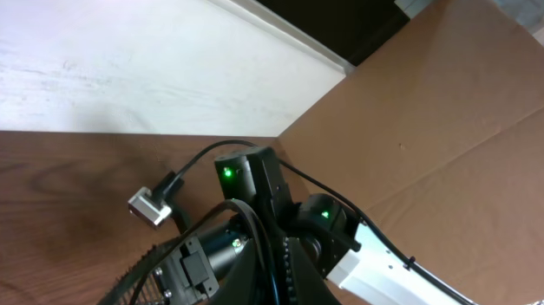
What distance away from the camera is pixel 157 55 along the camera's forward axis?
497mm

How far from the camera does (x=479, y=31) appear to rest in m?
0.76

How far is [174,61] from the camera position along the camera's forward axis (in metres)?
0.53

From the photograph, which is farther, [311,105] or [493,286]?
[311,105]

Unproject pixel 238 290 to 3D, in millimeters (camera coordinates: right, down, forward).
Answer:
(-7, 30, 61)

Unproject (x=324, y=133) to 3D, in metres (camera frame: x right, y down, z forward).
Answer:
(0.193, -0.068, 1.029)

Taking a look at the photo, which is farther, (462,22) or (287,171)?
(287,171)

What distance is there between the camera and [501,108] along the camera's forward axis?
0.74 meters

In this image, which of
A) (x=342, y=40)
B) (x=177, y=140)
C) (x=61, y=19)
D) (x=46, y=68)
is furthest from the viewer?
(x=342, y=40)

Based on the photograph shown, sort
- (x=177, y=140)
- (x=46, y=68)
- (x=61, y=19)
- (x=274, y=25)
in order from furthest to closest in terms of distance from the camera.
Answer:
1. (x=177, y=140)
2. (x=274, y=25)
3. (x=46, y=68)
4. (x=61, y=19)

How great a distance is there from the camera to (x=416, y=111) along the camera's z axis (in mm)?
858

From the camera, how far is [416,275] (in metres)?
0.28

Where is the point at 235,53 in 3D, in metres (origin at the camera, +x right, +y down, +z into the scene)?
(-0.077, -0.209, 0.593)

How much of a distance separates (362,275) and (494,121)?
73.8 centimetres

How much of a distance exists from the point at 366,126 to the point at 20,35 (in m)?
0.87

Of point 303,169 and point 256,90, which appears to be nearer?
point 256,90

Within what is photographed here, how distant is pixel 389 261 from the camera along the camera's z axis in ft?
0.92

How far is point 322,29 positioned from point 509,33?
490mm

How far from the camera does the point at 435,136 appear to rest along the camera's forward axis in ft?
2.73

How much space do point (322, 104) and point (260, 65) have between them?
41.1cm

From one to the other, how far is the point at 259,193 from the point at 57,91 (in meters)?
0.40

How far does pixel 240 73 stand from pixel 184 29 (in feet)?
0.66

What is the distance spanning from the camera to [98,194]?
513 mm
